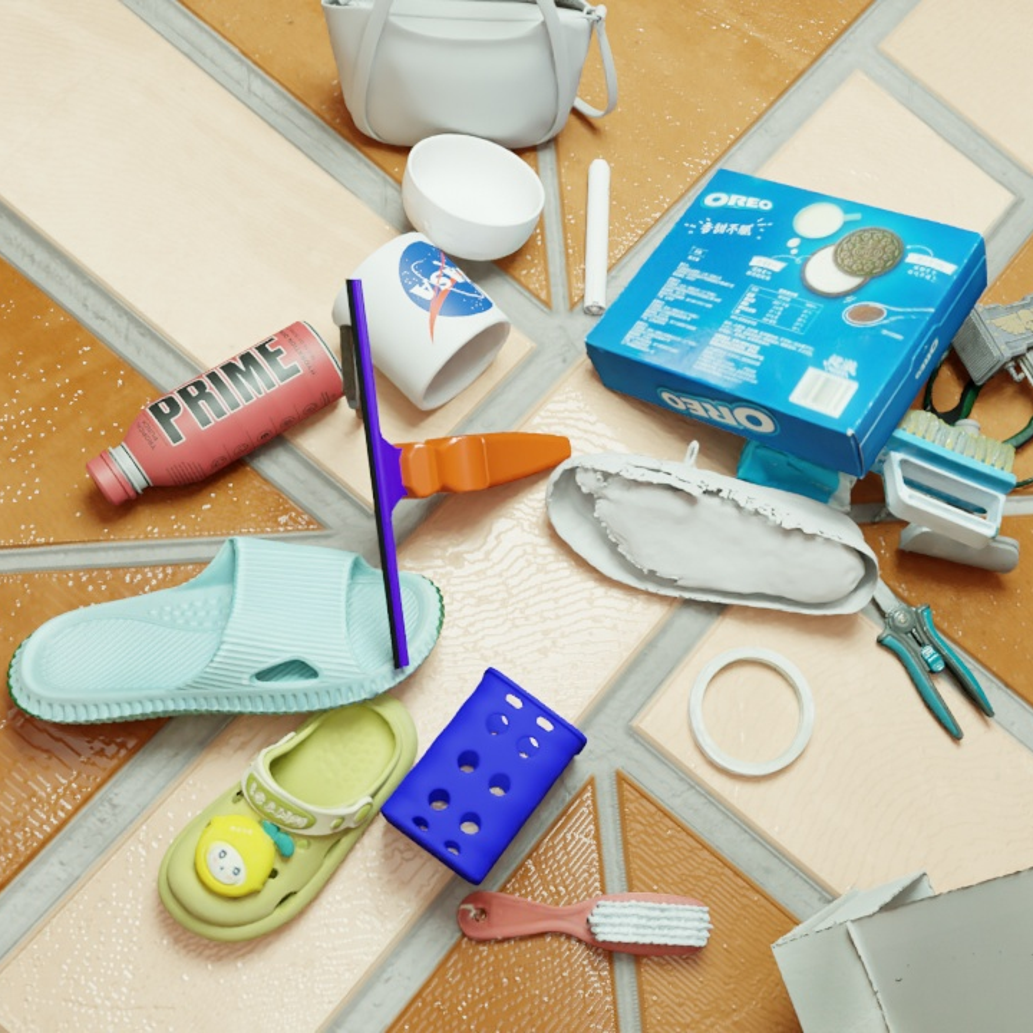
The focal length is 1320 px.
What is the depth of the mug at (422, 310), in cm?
96.0
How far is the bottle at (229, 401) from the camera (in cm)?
91.0
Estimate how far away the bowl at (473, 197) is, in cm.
99.3
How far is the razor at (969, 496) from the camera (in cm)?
101.5
